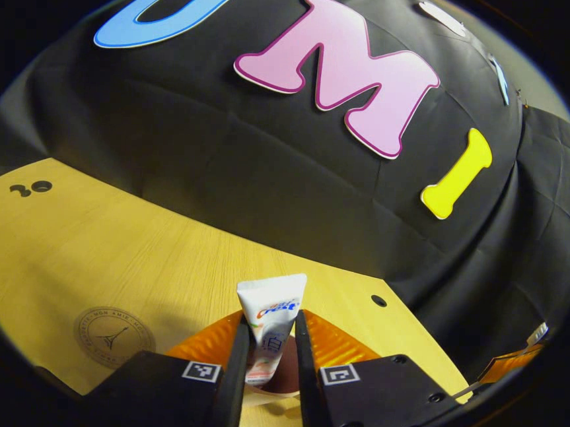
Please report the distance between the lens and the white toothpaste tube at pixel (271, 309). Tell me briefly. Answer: Measured from the camera, the white toothpaste tube at pixel (271, 309) is 11.4 centimetres away.
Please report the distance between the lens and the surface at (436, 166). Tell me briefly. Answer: Measured from the camera, the surface at (436, 166) is 40.1 centimetres away.
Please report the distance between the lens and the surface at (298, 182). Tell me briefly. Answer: Measured from the camera, the surface at (298, 182) is 39.2 centimetres away.
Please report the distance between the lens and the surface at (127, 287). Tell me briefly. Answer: Measured from the camera, the surface at (127, 287) is 18.9 centimetres away.
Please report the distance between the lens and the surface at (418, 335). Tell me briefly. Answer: Measured from the camera, the surface at (418, 335) is 38.2 centimetres away.
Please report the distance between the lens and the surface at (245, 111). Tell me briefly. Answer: Measured from the camera, the surface at (245, 111) is 30.6 centimetres away.
